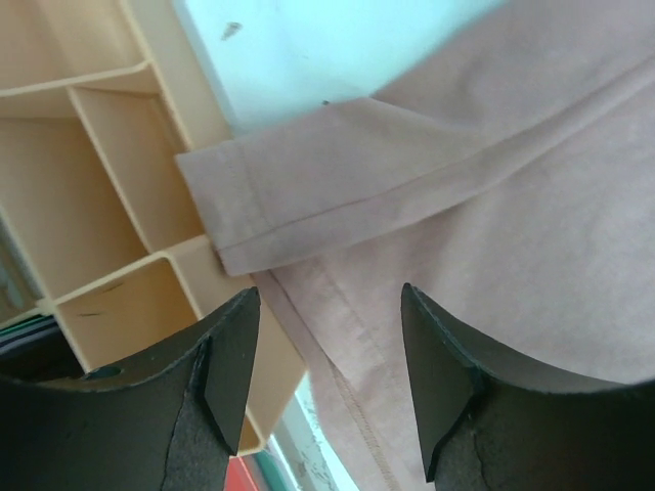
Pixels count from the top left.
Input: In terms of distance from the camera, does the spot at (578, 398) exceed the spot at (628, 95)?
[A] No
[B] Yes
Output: [A]
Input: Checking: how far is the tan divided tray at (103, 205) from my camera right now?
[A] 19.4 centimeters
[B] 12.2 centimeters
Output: [A]
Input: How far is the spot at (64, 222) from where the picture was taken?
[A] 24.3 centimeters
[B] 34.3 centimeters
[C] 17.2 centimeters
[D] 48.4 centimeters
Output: [C]
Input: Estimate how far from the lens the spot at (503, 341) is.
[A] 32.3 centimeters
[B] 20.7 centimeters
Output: [B]
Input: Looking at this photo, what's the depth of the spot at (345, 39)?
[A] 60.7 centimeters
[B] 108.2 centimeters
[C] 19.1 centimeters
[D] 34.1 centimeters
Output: [C]
